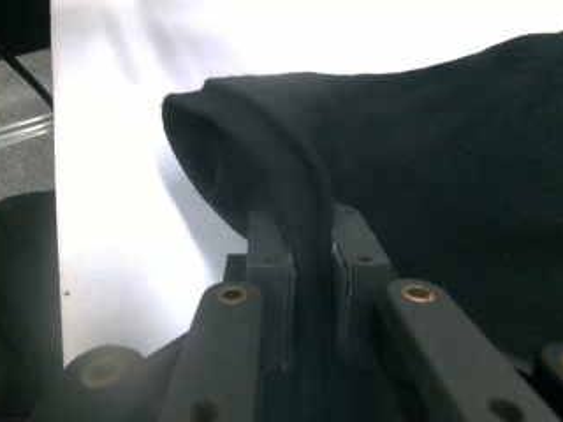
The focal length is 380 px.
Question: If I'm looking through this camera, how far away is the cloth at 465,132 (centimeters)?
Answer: Roughly 18.4 centimeters.

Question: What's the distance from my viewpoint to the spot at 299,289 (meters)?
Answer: Roughly 0.089 meters.

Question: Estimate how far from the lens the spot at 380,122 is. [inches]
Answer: Roughly 7.3 inches.

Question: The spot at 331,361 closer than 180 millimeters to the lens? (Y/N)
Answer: Y.

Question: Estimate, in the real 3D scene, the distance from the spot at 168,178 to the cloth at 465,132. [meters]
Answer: Roughly 0.141 meters.

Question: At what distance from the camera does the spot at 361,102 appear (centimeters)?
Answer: Roughly 18.9 centimeters.

